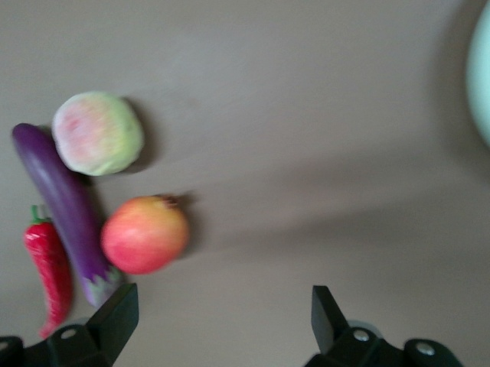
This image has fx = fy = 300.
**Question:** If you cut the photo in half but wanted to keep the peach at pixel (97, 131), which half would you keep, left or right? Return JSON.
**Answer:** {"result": "left"}

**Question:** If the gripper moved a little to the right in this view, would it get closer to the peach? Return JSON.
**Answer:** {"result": "no"}

